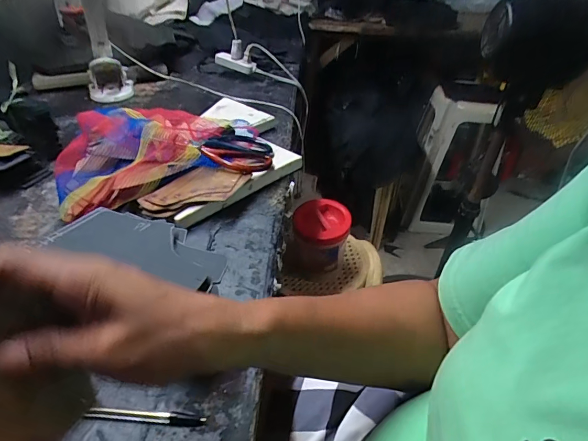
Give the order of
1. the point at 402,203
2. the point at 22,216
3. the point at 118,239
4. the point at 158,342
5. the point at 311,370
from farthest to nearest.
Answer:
the point at 402,203, the point at 22,216, the point at 118,239, the point at 311,370, the point at 158,342

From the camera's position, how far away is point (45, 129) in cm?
58.0

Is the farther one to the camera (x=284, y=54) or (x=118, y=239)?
(x=284, y=54)

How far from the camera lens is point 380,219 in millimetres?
1609

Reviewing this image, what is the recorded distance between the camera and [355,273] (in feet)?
2.861

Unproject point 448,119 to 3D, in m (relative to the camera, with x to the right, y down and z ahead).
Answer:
(0.562, -0.366, 1.400)

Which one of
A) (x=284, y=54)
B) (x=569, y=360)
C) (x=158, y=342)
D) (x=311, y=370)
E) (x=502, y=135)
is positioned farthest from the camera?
(x=284, y=54)

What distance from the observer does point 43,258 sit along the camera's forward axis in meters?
0.185

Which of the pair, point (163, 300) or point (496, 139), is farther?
point (496, 139)

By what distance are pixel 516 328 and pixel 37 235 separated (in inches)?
19.67

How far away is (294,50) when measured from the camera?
1.101m

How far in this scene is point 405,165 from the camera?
4.951ft

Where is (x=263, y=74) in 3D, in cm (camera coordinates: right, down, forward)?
(-7.1, -34.1, 89.9)

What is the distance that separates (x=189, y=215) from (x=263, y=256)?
109 mm

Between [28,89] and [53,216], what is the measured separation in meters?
0.489

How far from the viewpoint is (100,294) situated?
184 mm

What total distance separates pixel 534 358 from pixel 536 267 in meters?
0.044

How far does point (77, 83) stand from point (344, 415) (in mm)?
828

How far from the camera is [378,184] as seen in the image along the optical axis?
4.788ft

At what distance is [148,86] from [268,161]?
465 millimetres

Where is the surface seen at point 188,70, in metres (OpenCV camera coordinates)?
(-0.260, -0.371, 0.954)

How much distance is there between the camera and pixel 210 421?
0.296 meters

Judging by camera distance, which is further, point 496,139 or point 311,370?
point 496,139
